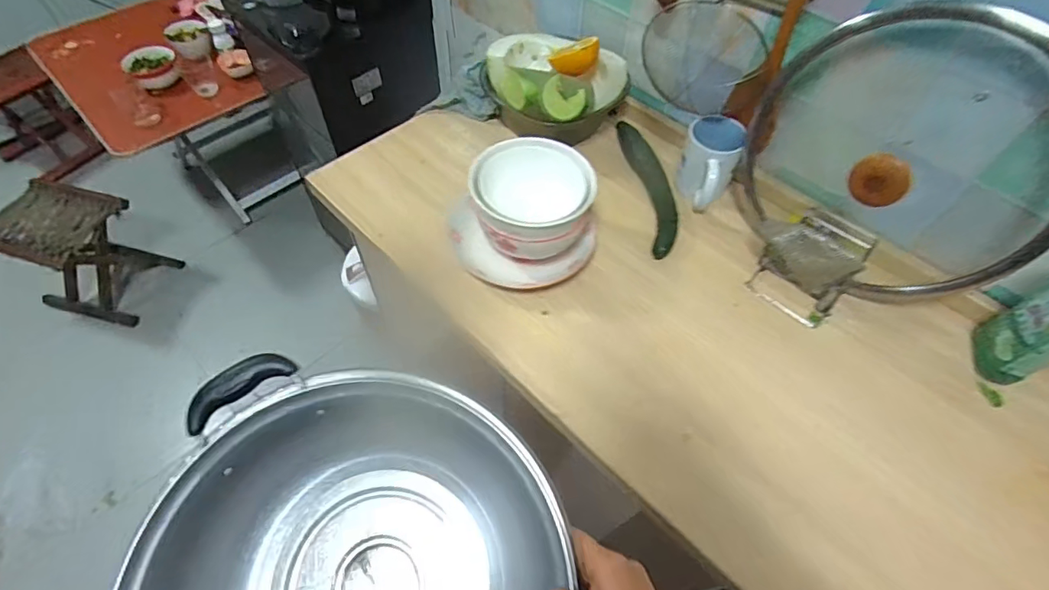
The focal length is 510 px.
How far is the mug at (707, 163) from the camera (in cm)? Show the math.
Endpoints: (720, 115), (695, 212)
Physical span ≈ 14.7 cm
Span in the image = √((720 − 695)² + (212 − 115)²) = 100 px
Depth = focal length × physical span / span in the image = 510 × 14.7 / 100 = 75.0 cm
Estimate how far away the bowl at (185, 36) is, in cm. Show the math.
Endpoints: (165, 39), (211, 39)
Physical span ≈ 13.0 cm
Span in the image = 211 − 165 = 46 px
Depth = focal length × physical span / span in the image = 510 × 13.0 / 46 = 144.1 cm
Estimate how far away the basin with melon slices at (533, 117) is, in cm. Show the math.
Endpoints: (488, 80), (629, 80)
Physical span ≈ 22.5 cm
Span in the image = 629 − 488 = 141 px
Depth = focal length × physical span / span in the image = 510 × 22.5 / 141 = 81.4 cm
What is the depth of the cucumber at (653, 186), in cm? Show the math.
Endpoints: (621, 120), (663, 258)
Physical span ≈ 21.6 cm
Span in the image = √((663 − 621)² + (258 − 120)²) = 144 px
Depth = focal length × physical span / span in the image = 510 × 21.6 / 144 = 76.5 cm
